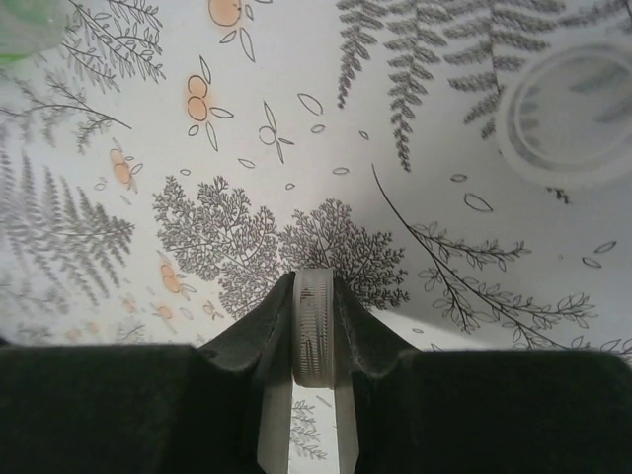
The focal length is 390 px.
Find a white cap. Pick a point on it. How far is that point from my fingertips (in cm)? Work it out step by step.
Where the fingertips would meet: pixel (313, 285), depth ≈ 14.9 cm
White cap: pixel (314, 341), depth ≈ 12.3 cm
Forward = object depth − fingertip depth = 12.3 − 14.9 = -2.6 cm
Right of the fingertips ≈ 0.1 cm
Down from the fingertips ≈ 1.4 cm
Distance = √(forward² + right² + down²) = √((-2.6)² + 0.1² + 1.4²) = 3.0 cm
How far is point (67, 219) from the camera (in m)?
0.222
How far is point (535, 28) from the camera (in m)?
0.090
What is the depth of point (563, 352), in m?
0.035
